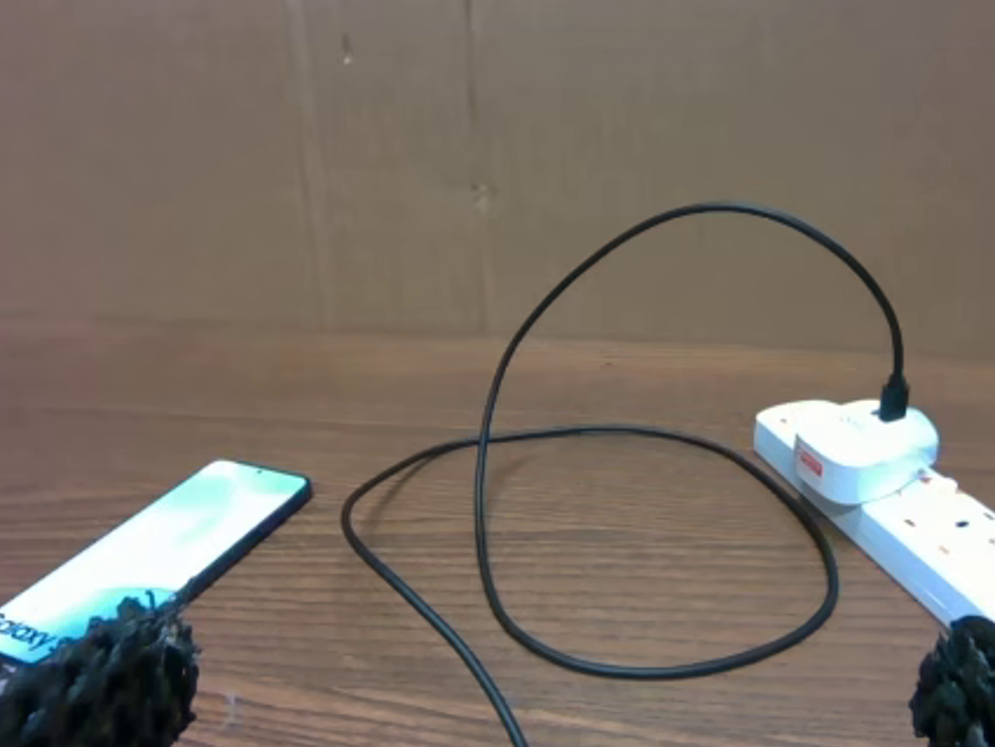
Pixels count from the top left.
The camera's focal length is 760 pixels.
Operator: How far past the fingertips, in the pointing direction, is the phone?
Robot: 235 mm
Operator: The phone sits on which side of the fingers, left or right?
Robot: left
